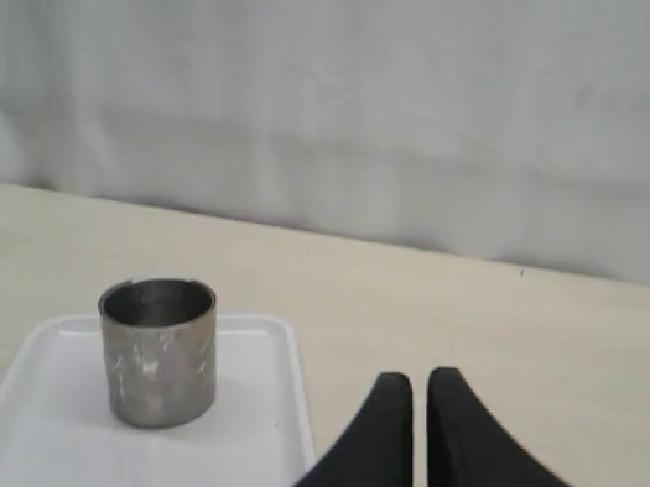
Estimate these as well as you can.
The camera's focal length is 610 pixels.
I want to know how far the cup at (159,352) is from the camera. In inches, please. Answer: 15.2 inches
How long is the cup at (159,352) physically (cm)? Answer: 10.4 centimetres
